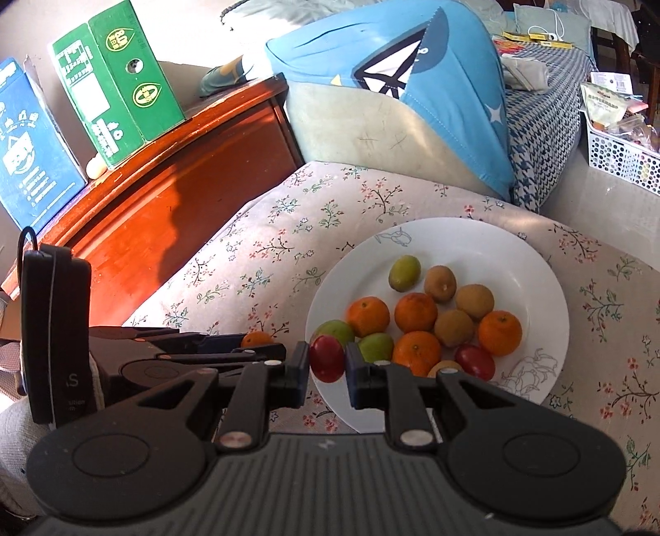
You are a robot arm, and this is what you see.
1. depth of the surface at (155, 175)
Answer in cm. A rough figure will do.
Close to 34cm.
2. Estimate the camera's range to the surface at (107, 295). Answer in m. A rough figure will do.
0.35m from the camera.
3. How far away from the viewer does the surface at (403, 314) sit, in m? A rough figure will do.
Somewhere near 0.21m.
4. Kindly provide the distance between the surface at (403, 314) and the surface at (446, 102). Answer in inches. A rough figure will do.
The distance is about 8in.
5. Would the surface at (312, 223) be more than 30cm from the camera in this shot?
yep
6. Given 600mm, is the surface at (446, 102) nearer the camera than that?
yep
